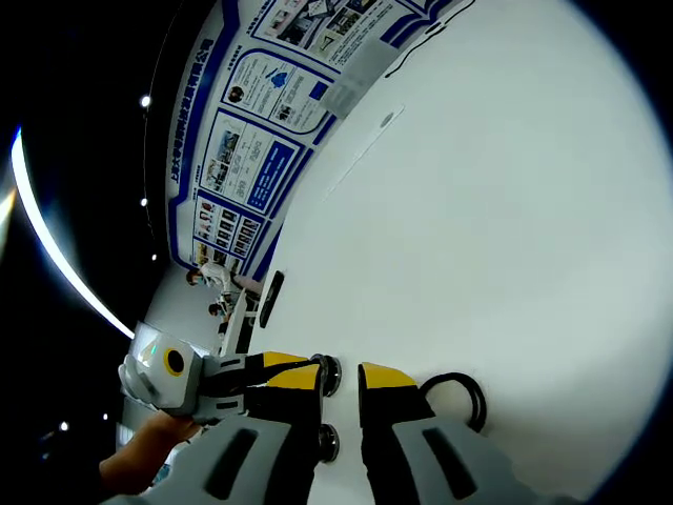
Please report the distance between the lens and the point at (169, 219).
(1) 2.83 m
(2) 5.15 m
1
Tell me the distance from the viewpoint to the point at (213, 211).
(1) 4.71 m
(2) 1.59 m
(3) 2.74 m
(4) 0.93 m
3
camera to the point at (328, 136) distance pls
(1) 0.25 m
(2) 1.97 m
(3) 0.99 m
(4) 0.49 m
2
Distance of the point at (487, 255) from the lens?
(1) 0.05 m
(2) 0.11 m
2
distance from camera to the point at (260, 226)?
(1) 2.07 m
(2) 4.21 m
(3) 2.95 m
3
